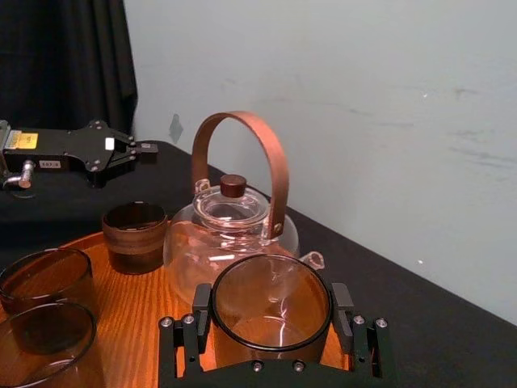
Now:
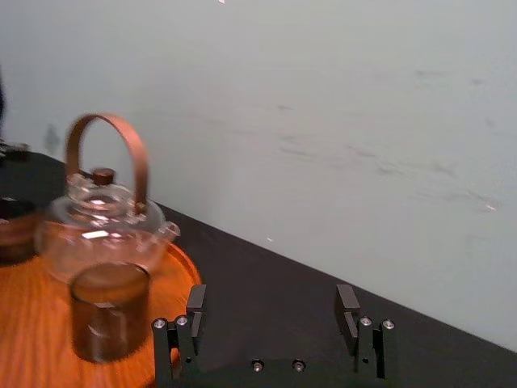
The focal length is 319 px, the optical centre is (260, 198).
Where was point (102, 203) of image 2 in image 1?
[230, 219]
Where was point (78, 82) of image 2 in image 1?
[202, 70]
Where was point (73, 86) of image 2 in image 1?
[196, 76]
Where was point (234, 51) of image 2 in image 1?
[390, 17]
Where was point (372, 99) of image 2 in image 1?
out of view
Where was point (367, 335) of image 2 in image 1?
on the gripper
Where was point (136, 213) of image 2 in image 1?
[271, 235]
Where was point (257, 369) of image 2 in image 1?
on the gripper
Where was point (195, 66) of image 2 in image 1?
[334, 43]
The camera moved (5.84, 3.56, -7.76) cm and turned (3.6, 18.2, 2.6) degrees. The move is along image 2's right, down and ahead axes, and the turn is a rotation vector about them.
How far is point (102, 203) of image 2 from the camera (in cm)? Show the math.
Match in image 1: (230, 219)
Lens distortion: small
With the camera's turn undone = (230, 219) rotated by (-3.6, -18.2, -2.6) degrees = (122, 246)
Parallax in y = 246 - 203 = 43 px
Pixels from centre = 246 - 198 = 48 px
Depth = (focal length * move down - pixels from centre * move ahead) / parallax = (319 * 3.56 - 48 * (-7.76)) / 43 = (1135.64 - (-372.48)) / 43 = 1508.12 / 43 = 35.1 cm
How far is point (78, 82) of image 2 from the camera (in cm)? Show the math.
Match in image 1: (202, 70)
Lens distortion: small
With the camera's turn undone = (202, 70) rotated by (-3.6, -18.2, -2.6) degrees = (84, 84)
Parallax in x = 84 - 78 = 6 px, too small to triangulate
Estimated depth: about 69.9 cm
